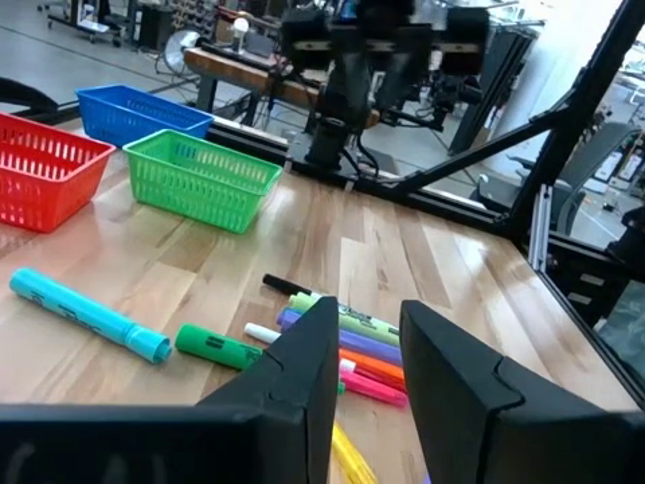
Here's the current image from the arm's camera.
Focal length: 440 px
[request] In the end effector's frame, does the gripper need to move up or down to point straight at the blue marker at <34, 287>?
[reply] You'd move down.
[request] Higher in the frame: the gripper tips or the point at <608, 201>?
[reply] In the frame, the point at <608, 201> appears higher than the gripper tips.
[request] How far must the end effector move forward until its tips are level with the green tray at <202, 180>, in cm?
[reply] 35.4 cm.
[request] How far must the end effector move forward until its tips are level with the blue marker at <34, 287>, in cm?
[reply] 17.6 cm.
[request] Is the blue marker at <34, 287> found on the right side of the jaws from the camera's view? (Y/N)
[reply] N
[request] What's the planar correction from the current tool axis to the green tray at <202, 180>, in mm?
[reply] You'd move 154 mm to the left and 35 mm down.
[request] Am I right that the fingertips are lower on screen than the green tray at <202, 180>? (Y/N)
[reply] Y.
